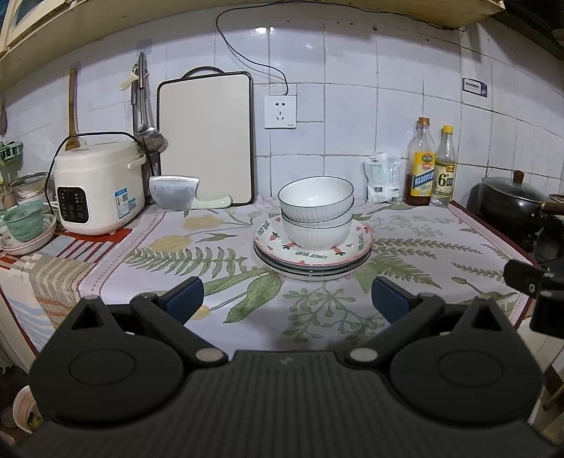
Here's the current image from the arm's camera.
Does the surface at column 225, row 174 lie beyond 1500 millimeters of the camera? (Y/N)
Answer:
N
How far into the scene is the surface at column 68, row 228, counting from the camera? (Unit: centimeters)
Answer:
In camera coordinates, the surface at column 68, row 228 has a depth of 48.9 centimeters.
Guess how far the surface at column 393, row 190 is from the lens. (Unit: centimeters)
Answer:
The distance from the camera to the surface at column 393, row 190 is 70.1 centimeters.
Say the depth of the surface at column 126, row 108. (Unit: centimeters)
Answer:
From where the picture was taken, the surface at column 126, row 108 is about 65.0 centimeters away.
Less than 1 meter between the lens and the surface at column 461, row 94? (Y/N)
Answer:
Y
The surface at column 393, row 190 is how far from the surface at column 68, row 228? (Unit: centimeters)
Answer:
Between the surface at column 68, row 228 and the surface at column 393, row 190, the distance is 87.4 centimeters.
